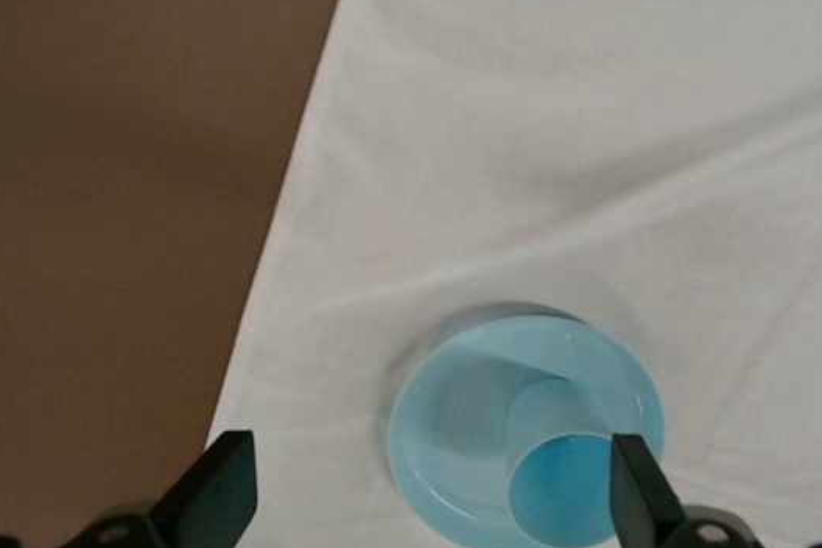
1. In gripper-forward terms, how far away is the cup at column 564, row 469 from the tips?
21.1 centimeters.
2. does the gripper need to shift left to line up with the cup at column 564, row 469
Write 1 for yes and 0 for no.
0
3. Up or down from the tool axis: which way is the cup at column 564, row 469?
Down.
